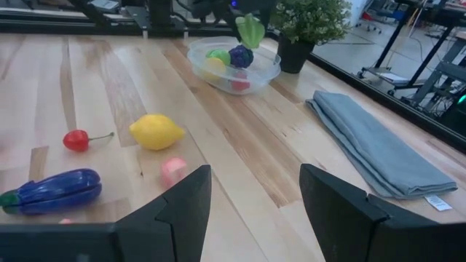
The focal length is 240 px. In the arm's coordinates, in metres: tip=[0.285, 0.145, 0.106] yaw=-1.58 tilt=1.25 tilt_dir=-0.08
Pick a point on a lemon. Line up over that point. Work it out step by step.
Lemon: pixel (154, 130)
Spot straight below the gripper: below the image
Offset right in the image ≈ -0.082 m
Offset up in the image ≈ 0.135 m
Image right, in the arm's axes = (cos(yaw), sin(yaw)) = (cos(-1.58), sin(-1.58)) = (-0.009, -1.000)
Image up, in the arm's axes = (-sin(yaw), cos(yaw)) = (1.000, -0.009)
Move = offset right × image right + offset up × image up = -0.082 × (-0.009, -1.000) + 0.135 × (1.000, -0.009) = (0.136, 0.081) m
Goal = tip + move = (0.285, 0.145) + (0.136, 0.081) = (0.421, 0.226) m
Distance to move = √(0.136² + 0.081²) = 0.158 m
Lined up already (within 0.02 m)? 0.158 ≥ 0.02, so no
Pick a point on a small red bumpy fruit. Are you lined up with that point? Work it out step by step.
Small red bumpy fruit: pixel (76, 139)
Spot straight below the gripper: below the image
Offset right in the image ≈ -0.162 m
Offset up in the image ≈ 0.121 m
Image right, in the arm's axes = (cos(yaw), sin(yaw)) = (cos(-1.58), sin(-1.58)) = (-0.009, -1.000)
Image up, in the arm's axes = (-sin(yaw), cos(yaw)) = (1.000, -0.009)
Move = offset right × image right + offset up × image up = -0.162 × (-0.009, -1.000) + 0.121 × (1.000, -0.009) = (0.122, 0.161) m
Goal = tip + move = (0.285, 0.145) + (0.122, 0.161) = (0.407, 0.306) m
Distance to move = √(0.122² + 0.161²) = 0.202 m
Lined up (within 0.02 m)? 0.202 ≥ 0.02, so no
